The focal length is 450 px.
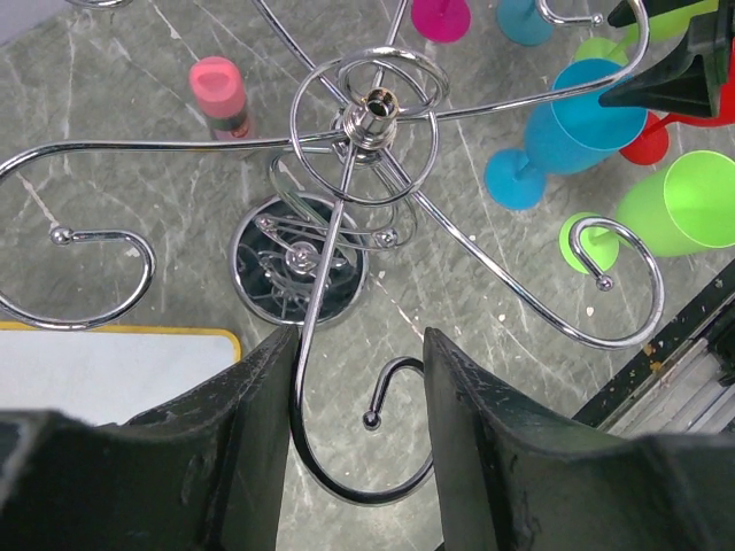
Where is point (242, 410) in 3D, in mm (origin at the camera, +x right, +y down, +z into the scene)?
(-24, 25, 86)

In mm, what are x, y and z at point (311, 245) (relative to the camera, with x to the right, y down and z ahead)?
(-56, -34, 460)

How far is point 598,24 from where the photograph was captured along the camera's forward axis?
1.771ft

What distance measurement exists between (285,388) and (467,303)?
39.0cm

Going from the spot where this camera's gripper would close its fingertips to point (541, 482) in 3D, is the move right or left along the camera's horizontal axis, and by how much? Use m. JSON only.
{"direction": "right", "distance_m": 0.019}

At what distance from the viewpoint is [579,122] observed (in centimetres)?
42.4

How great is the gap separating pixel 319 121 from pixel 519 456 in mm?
495

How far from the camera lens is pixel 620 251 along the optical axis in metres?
0.53

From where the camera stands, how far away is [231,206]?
480 millimetres

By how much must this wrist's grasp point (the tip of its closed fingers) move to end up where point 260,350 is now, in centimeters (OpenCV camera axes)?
(-2.9, 0.0, -3.1)

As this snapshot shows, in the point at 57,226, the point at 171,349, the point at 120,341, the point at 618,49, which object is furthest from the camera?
the point at 618,49

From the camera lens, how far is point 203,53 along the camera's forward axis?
1.646 ft

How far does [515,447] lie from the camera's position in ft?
0.20

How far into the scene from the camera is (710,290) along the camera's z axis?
0.54m

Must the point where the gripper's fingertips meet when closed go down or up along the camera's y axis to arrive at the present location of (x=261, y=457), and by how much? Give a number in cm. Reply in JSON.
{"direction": "down", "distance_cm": 2.2}

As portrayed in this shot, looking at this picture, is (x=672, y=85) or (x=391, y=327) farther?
(x=391, y=327)

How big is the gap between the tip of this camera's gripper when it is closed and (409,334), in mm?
339

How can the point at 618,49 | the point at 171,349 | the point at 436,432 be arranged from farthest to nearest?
the point at 618,49, the point at 171,349, the point at 436,432

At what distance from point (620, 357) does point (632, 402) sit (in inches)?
2.02

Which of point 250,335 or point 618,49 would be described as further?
point 618,49

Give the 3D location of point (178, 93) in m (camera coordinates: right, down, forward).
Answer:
(-0.207, -0.204, 0.491)

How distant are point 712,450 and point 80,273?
0.53 meters

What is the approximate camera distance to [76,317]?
445 mm

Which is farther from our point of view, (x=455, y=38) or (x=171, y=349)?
(x=455, y=38)

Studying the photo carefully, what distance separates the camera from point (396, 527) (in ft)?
1.48

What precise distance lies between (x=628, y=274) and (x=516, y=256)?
0.460 feet

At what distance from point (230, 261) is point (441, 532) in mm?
352
